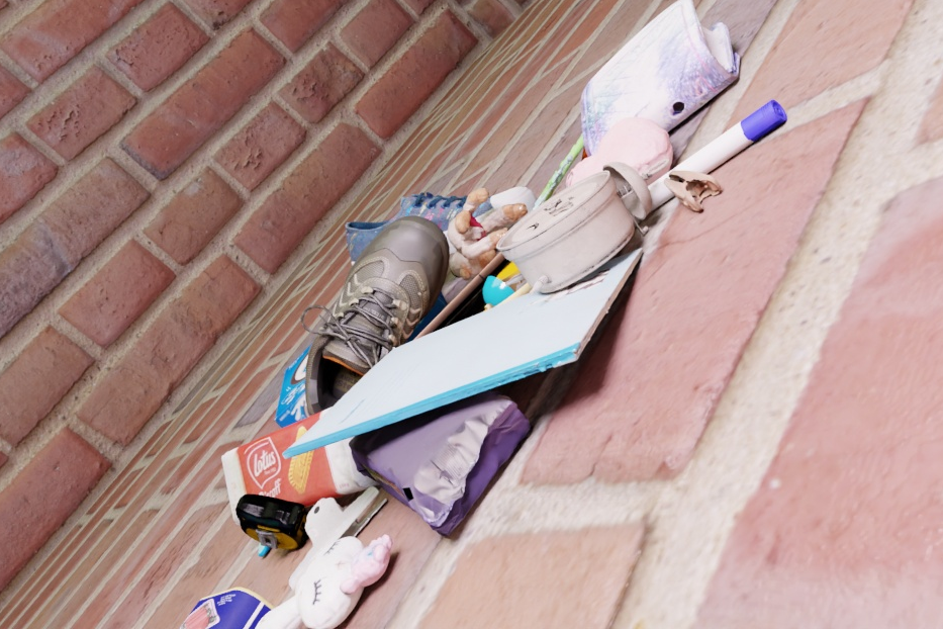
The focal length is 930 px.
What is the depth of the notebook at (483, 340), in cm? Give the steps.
Edges: (284, 455), (638, 250)
Physical size parallel to the image plane ≈ 30.4 cm
Size in pixels = √((638 - 284)² + (455 - 250)²) = 409 px
Distance from the camera = focal length · physical size / size in pixels = 930 · 30.4 / 409 = 69.1 cm
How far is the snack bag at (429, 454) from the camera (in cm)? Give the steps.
Edges: (496, 392), (404, 504)
Physical size parallel to the image plane ≈ 10.6 cm
Size in pixels = √((496 - 404)² + (504 - 392)²) = 145 px
Distance from the camera = focal length · physical size / size in pixels = 930 · 10.6 / 145 = 68.0 cm
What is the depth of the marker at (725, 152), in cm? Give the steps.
Edges: (651, 196), (783, 107)
Physical size parallel to the image plane ≈ 12.4 cm
Size in pixels = √((783 - 651)² + (196 - 107)²) = 159 px
Distance from the camera = focal length · physical size / size in pixels = 930 · 12.4 / 159 = 72.5 cm
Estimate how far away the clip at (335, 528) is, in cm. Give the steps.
Edges: (288, 581), (386, 496)
Physical size parallel to the image plane ≈ 10.6 cm
Size in pixels = √((386 - 288)² + (581 - 496)²) = 130 px
Distance from the camera = focal length · physical size / size in pixels = 930 · 10.6 / 130 = 75.8 cm
